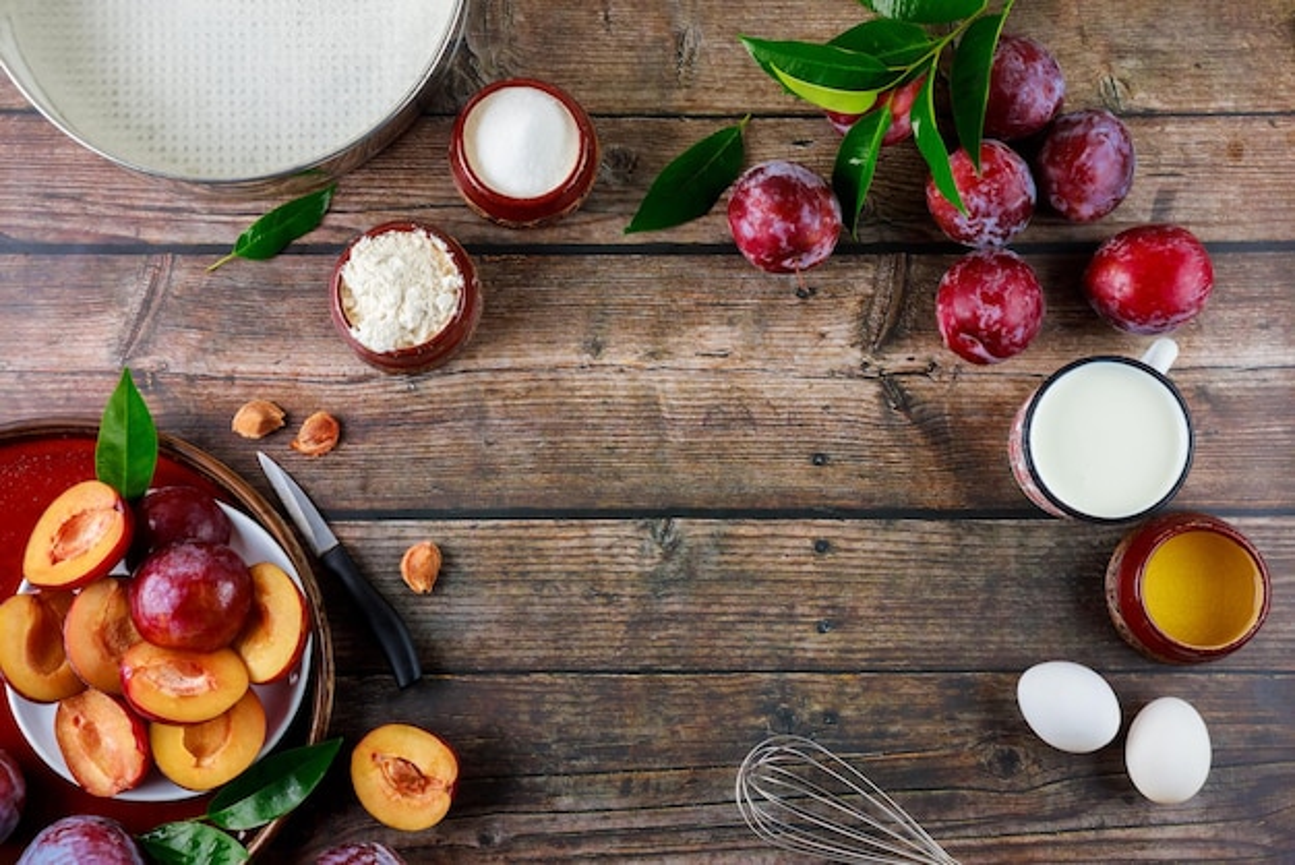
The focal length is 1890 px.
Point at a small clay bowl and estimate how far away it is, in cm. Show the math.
Location: (1188, 588)
Edge pixels: (1107, 582), (1271, 594)
Span in the image = √((1271 - 1107)² + (594 - 582)²) = 164 px
Real span ≈ 8.7 cm
Depth = focal length · real span / span in the image = 1890 · 8.7 / 164 = 100.3 cm
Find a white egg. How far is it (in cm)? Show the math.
Location: (1167, 752)
Edge pixels: (1167, 698), (1167, 803)
Span in the image = 803 - 698 = 105 px
Real span ≈ 5.6 cm
Depth = focal length · real span / span in the image = 1890 · 5.6 / 105 = 100.8 cm
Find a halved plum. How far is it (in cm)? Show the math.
Location: (183, 681)
Edge pixels: (123, 679), (249, 685)
Span in the image = √((249 - 123)² + (685 - 679)²) = 126 px
Real span ≈ 6.2 cm
Depth = focal length · real span / span in the image = 1890 · 6.2 / 126 = 93.0 cm
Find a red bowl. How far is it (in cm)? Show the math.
Location: (439, 338)
Edge pixels: (342, 338), (478, 282)
Span in the image = √((478 - 342)² + (338 - 282)²) = 147 px
Real span ≈ 7.8 cm
Depth = focal length · real span / span in the image = 1890 · 7.8 / 147 = 100.3 cm
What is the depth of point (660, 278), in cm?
105.4
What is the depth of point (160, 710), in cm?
91.7
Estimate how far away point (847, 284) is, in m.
1.057
